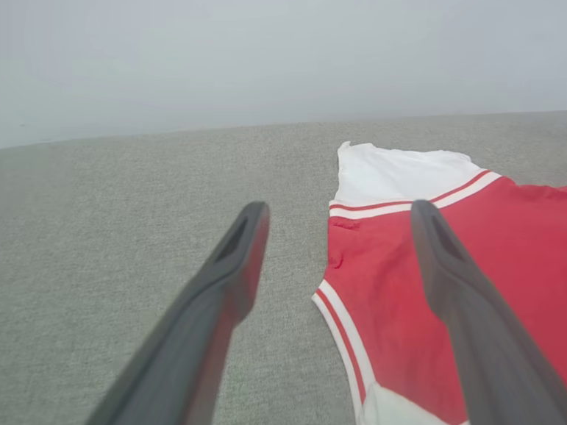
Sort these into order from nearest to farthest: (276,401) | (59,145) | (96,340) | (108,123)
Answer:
(276,401)
(96,340)
(59,145)
(108,123)

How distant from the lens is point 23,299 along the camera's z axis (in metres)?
0.271

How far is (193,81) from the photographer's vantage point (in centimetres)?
60.7

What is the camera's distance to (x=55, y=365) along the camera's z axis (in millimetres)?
232

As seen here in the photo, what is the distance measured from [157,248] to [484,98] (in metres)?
0.650

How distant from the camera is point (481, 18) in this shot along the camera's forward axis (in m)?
0.547

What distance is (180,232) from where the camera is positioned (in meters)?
0.305

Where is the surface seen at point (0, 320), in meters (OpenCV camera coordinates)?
(-0.175, 0.067, 0.260)

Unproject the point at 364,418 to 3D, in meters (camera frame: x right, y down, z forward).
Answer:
(0.040, 0.103, 0.182)

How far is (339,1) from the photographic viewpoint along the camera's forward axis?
0.531m

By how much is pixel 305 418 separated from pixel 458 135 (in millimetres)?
350

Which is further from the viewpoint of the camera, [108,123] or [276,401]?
[108,123]

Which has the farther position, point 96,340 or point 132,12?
point 132,12

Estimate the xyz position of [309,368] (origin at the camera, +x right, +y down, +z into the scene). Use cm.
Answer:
(1.6, 8.9, 21.5)

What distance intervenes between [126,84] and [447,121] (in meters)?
0.495

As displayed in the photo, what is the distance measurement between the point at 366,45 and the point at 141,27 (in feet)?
1.129

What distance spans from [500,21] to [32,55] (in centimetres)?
74.8

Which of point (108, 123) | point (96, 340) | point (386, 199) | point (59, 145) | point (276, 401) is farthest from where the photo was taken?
point (108, 123)

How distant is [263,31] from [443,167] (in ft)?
1.252

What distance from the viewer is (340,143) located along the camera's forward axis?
404 mm

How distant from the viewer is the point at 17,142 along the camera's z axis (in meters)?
0.672

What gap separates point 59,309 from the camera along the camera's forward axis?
0.857 feet

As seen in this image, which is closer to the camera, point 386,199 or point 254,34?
point 386,199
